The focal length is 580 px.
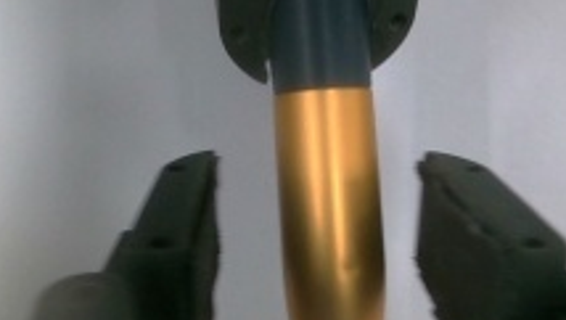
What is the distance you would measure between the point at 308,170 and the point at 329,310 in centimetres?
2.1

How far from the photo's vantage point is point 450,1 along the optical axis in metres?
0.16

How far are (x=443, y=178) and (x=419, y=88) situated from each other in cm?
7.6

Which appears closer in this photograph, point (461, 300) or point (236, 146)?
point (461, 300)

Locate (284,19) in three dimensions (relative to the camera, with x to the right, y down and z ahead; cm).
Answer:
(0.0, -2.0, 8.2)

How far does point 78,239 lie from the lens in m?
0.16

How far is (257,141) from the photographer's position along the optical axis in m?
0.16

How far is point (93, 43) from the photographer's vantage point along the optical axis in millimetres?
162

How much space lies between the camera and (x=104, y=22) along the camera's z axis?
0.534ft

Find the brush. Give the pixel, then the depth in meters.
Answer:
(331, 231), 0.084 meters

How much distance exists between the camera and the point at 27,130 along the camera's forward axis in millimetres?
159

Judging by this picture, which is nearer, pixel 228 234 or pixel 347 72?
pixel 347 72

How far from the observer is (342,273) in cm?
8.5

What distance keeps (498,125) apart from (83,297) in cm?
12.7

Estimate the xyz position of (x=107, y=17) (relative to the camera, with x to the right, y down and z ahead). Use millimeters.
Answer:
(-50, -41, 163)

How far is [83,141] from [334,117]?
9.8 centimetres

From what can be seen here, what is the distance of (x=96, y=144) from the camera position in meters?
0.16
